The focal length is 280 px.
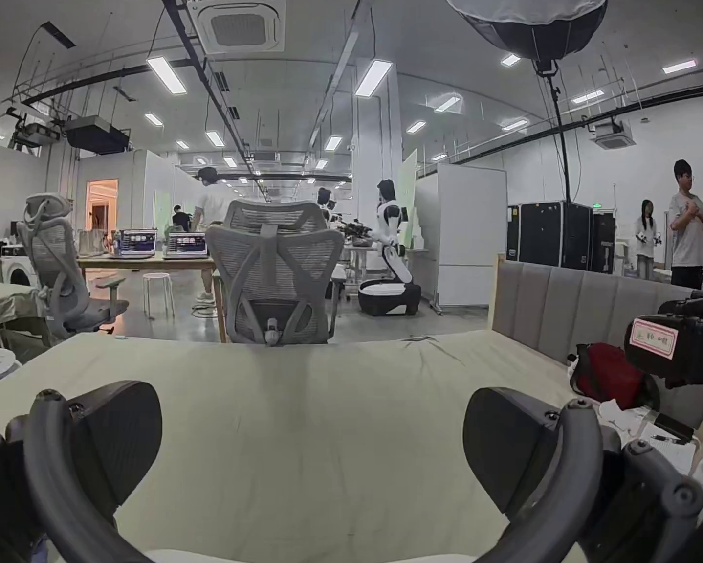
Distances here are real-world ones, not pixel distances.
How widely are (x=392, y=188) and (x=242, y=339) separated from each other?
2575 mm

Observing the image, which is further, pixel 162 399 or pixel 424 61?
pixel 424 61

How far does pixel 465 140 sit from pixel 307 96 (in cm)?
481.8

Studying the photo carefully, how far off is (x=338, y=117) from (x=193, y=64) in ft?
14.128

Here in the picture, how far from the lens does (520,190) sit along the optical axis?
6547 millimetres

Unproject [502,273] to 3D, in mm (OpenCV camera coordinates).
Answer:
(737, -26, 1240)

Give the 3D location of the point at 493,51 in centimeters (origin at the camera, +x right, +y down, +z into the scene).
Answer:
(329.1, -475.1, 413.3)

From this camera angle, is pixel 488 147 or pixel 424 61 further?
pixel 488 147

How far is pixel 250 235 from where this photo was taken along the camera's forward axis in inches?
34.44

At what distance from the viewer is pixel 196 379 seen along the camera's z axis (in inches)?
29.36

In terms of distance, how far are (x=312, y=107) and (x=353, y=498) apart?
322.75 inches

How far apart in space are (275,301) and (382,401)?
58.6 cm

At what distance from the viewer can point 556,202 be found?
11.057 feet

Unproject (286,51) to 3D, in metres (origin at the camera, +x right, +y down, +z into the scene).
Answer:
(-1.256, -5.018, 4.566)

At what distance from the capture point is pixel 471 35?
12.305 feet

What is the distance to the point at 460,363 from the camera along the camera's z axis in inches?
38.23

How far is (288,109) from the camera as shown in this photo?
667.7cm

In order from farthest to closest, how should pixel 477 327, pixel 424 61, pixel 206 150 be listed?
pixel 206 150
pixel 424 61
pixel 477 327

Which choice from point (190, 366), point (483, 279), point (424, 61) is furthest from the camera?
point (424, 61)

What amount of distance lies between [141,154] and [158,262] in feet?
19.349

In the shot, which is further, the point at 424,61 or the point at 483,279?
the point at 424,61

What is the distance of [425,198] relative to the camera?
11.829 ft

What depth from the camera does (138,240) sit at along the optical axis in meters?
1.684
